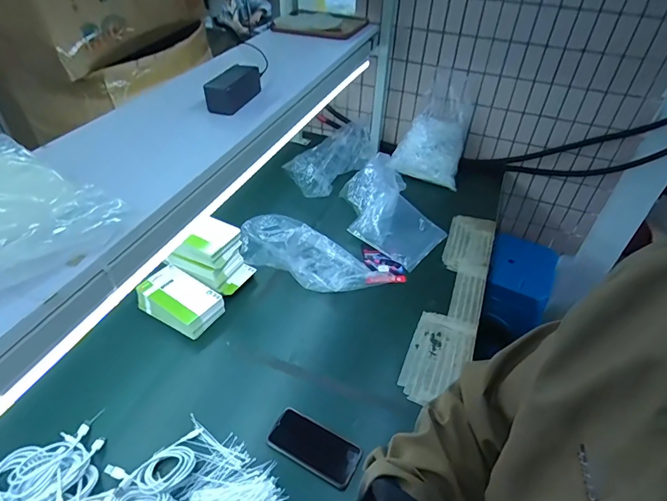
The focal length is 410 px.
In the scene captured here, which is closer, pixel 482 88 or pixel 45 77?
pixel 45 77

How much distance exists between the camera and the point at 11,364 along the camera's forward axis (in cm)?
43.3

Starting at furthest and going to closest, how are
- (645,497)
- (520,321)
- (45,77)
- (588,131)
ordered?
1. (520,321)
2. (588,131)
3. (45,77)
4. (645,497)

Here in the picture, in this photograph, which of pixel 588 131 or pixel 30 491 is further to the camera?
pixel 588 131

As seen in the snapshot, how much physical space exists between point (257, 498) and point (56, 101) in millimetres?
991

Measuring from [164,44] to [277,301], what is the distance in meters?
0.796

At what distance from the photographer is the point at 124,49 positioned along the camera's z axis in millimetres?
1047

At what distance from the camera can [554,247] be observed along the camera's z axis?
143.1 cm

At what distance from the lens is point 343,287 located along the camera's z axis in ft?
3.323

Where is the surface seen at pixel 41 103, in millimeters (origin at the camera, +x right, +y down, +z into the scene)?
(-720, -363, 1013)

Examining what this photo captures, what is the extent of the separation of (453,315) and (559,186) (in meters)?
0.624

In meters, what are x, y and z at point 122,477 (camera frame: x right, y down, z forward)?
(-0.343, 0.370, 0.670)

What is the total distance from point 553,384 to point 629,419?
0.172 ft

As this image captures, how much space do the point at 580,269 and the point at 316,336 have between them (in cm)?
100.5

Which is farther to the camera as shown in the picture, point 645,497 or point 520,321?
point 520,321

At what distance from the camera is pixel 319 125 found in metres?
1.570

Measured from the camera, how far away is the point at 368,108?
1449mm

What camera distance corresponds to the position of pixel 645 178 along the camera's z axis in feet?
3.721

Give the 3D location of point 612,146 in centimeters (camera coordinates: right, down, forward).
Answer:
(74.3, -27.6, 109.4)

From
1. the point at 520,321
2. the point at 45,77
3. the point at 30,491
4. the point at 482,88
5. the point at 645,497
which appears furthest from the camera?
the point at 520,321

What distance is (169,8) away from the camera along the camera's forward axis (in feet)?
3.715

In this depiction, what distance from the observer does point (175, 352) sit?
97.4 cm

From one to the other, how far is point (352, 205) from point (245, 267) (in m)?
0.377
